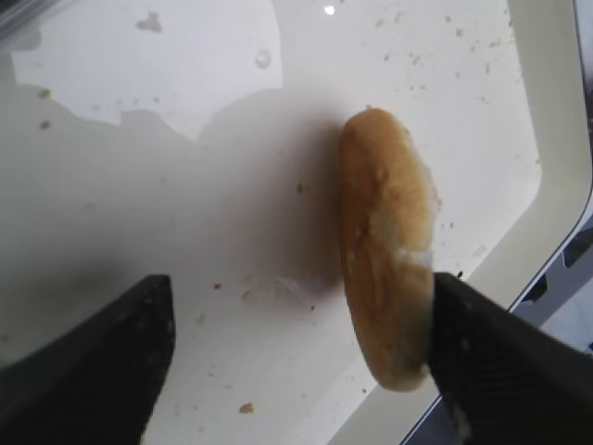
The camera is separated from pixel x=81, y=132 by 12.3 cm.
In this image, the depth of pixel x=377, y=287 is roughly 11.4 cm.
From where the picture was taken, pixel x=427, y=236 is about 11.2 cm away.
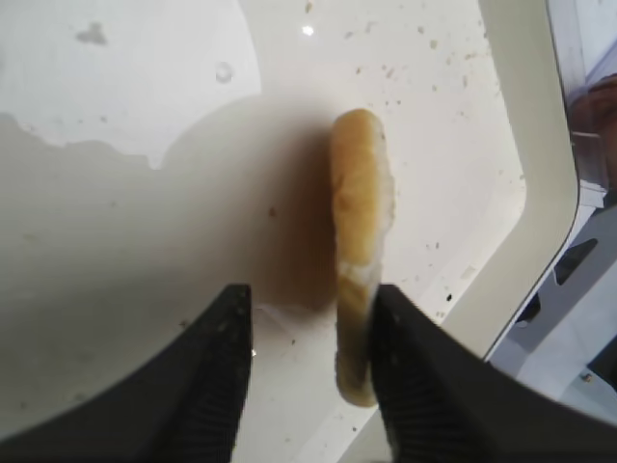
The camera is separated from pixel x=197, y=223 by 14.6 cm.
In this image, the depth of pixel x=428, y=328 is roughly 9.2 cm.
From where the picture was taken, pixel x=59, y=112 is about 11.7 cm away.
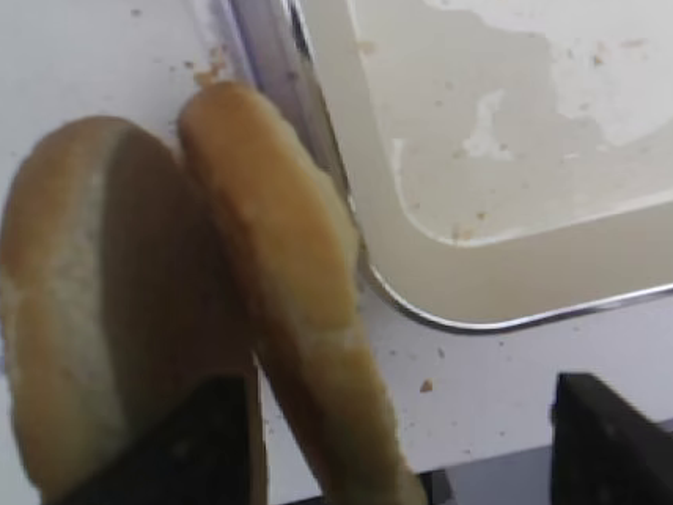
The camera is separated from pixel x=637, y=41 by 16.6 cm.
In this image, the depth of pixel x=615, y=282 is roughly 17.0 cm.
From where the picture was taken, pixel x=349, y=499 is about 11.6 cm away.
